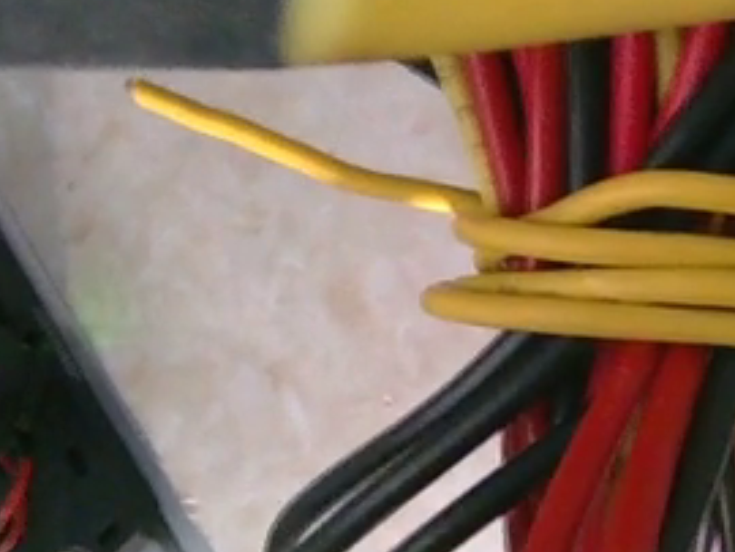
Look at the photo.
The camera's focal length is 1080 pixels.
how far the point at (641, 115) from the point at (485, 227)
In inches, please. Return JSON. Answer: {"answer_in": 0.6}
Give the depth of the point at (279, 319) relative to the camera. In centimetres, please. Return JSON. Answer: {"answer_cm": 43.0}
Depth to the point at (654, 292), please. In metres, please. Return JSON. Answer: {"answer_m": 0.077}
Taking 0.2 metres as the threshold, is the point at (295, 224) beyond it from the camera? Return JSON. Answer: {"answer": true}
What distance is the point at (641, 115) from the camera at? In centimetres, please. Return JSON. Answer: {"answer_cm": 8.2}
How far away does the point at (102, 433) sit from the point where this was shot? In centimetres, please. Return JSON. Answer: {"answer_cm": 45.0}
